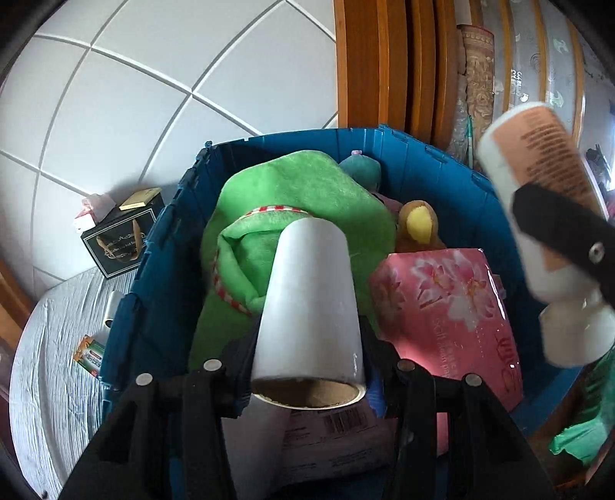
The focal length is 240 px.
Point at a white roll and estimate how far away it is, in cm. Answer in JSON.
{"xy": [308, 356], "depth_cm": 7.7}
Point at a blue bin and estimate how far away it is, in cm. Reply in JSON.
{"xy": [150, 337], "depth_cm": 12.0}
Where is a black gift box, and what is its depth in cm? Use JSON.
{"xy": [116, 242], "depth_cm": 51.5}
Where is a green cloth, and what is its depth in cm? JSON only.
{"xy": [308, 181], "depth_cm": 19.0}
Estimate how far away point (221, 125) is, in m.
0.583
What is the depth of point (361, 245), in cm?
18.4
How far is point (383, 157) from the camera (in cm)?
47.8
